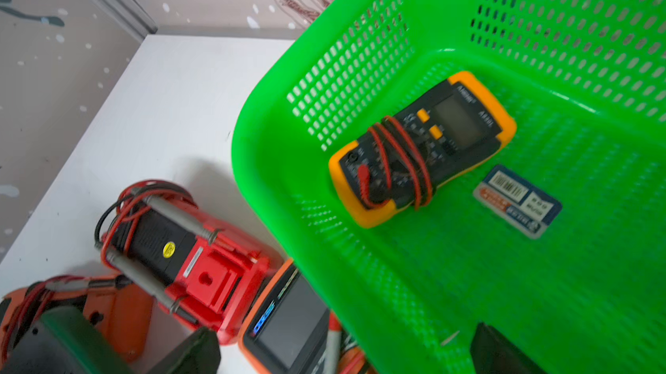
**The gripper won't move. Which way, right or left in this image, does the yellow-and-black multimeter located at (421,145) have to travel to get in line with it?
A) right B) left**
B

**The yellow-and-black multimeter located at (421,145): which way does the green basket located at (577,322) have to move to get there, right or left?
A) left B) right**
A

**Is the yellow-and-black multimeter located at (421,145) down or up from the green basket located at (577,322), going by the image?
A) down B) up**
B

